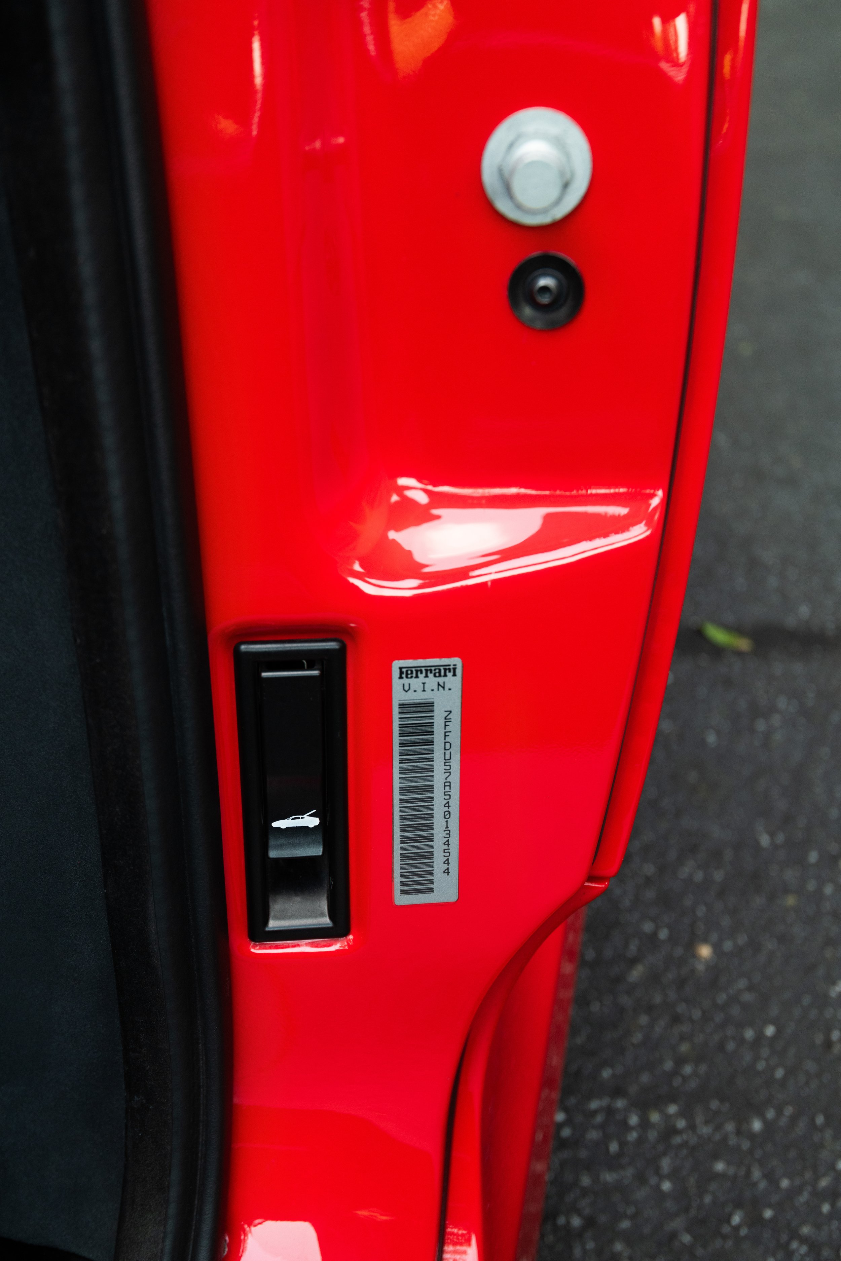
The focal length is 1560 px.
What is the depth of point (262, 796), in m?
0.476
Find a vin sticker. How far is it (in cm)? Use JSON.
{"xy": [426, 778], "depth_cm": 46.9}
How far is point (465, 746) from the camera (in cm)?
46.7
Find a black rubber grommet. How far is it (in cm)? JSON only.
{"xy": [546, 290], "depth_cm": 41.8}
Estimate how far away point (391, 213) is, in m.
0.412
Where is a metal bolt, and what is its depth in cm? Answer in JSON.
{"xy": [536, 165], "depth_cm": 40.2}
